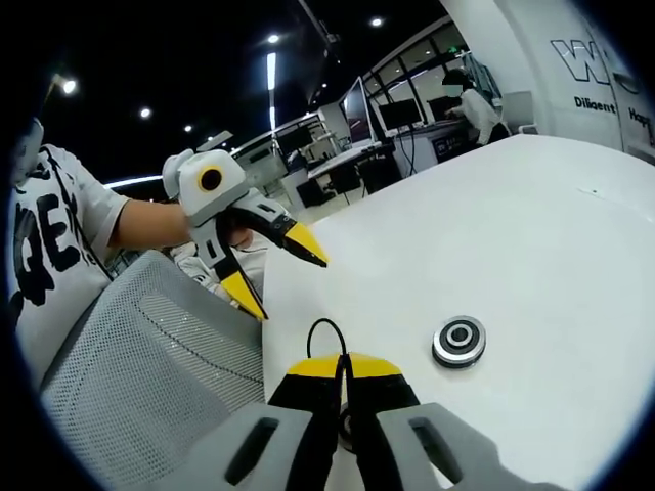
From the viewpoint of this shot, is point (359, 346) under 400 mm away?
Yes

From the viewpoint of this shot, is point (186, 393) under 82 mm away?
No

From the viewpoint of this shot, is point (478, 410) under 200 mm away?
Yes

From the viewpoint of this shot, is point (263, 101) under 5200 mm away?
Yes

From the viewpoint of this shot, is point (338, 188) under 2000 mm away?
No

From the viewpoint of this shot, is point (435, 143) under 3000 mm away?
Yes

